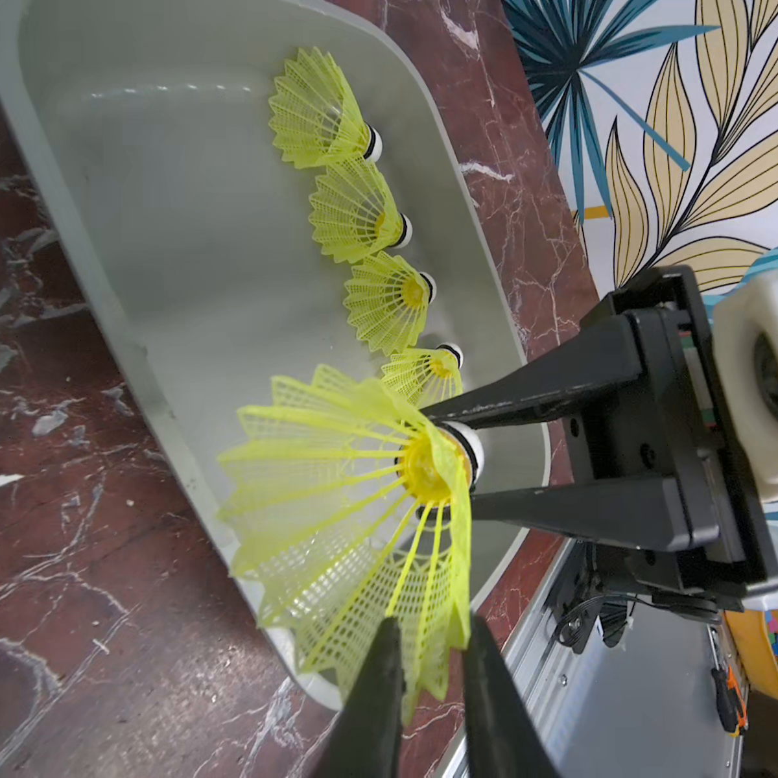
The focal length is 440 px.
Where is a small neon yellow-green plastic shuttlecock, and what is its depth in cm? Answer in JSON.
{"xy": [323, 133], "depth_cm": 29.7}
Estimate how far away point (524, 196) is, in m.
0.531
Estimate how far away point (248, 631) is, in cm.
24.0
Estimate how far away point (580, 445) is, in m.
0.185
